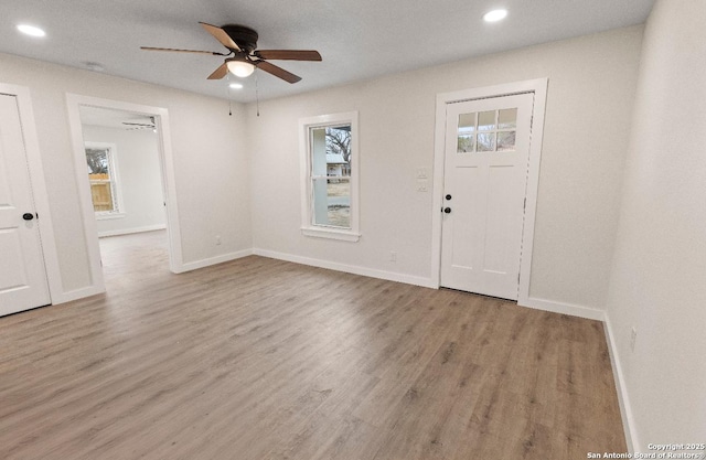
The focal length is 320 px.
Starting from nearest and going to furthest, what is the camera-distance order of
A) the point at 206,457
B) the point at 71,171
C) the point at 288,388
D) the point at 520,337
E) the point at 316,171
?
the point at 206,457, the point at 288,388, the point at 520,337, the point at 71,171, the point at 316,171

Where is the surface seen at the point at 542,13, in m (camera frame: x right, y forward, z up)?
(1.41, 2.37, 1.61)

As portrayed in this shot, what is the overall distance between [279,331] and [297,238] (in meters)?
2.37

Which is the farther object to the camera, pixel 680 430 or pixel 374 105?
pixel 374 105

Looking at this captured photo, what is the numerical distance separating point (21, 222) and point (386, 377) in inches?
152

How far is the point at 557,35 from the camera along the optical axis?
2736mm

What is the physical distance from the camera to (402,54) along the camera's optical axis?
10.3 feet

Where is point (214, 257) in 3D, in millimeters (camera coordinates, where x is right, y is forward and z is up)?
(-2180, 5008, -434)

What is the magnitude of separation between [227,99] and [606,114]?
4759mm

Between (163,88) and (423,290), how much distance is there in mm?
4228

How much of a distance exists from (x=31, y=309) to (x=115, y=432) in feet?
8.56

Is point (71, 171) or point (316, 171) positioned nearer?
point (71, 171)

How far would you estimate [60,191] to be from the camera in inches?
135

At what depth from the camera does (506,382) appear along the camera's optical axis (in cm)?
207

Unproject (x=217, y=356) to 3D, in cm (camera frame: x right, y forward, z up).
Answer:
(-102, 240, -96)

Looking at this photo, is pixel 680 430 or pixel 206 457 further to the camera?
pixel 206 457

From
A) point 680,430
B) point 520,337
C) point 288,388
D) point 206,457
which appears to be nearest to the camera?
point 680,430

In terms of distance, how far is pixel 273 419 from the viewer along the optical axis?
69.9 inches

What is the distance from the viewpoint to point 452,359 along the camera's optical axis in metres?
2.35

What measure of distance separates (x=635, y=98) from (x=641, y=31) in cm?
53

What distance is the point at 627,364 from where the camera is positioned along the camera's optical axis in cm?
186

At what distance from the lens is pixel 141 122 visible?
690cm

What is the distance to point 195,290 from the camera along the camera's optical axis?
12.6 ft
